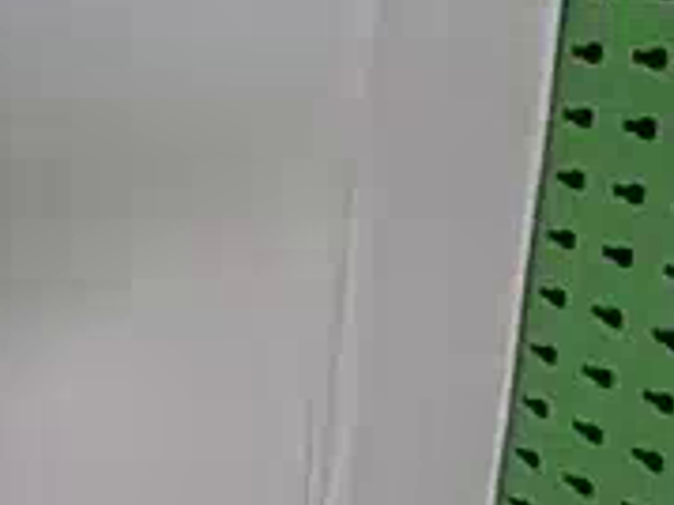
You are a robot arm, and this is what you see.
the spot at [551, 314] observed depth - 68.8 cm.
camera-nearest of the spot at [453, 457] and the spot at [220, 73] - The spot at [220, 73].
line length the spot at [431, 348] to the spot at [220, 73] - 30.2 cm.
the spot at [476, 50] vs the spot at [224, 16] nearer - The spot at [224, 16].
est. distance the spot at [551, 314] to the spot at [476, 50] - 23.4 cm.
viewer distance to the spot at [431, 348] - 64.3 cm.
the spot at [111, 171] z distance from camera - 40.6 cm.
